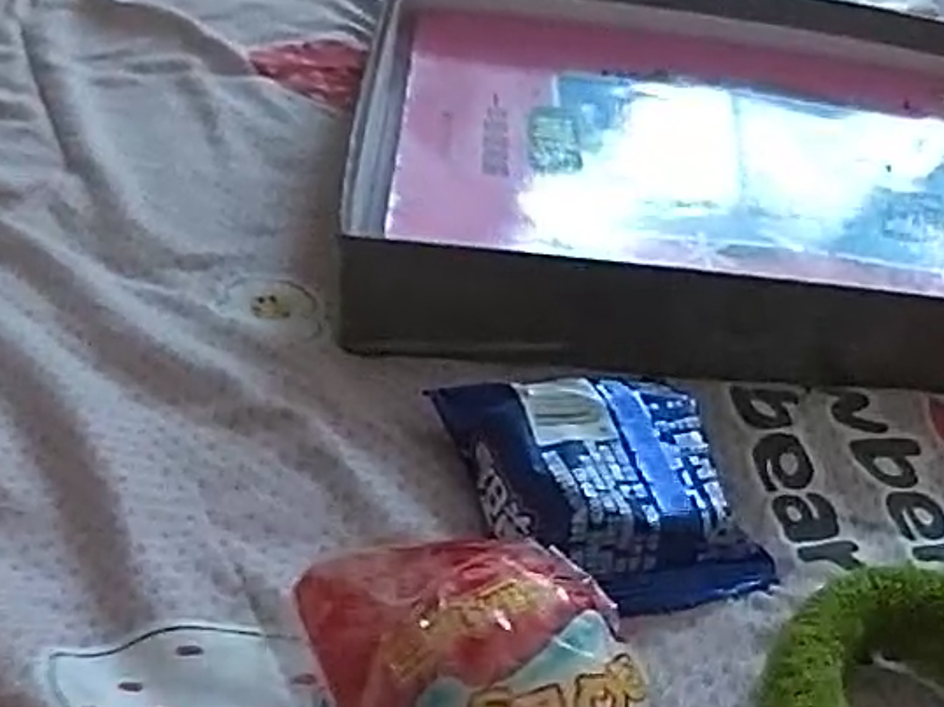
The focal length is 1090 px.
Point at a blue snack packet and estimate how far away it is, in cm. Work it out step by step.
Location: (599, 471)
Edge pixels: (558, 380), (659, 613)
Size in the image = √((659 − 558)² + (613 − 380)²) = 254 px
True size ≈ 6.2 cm
Distance from the camera = focal length × true size ÷ size in the image = 1090 × 6.2 ÷ 254 = 26.6 cm
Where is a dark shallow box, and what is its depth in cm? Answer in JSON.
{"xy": [686, 107], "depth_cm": 41.8}
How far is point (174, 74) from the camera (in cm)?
40.8
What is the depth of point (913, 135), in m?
0.42
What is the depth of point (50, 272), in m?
0.30
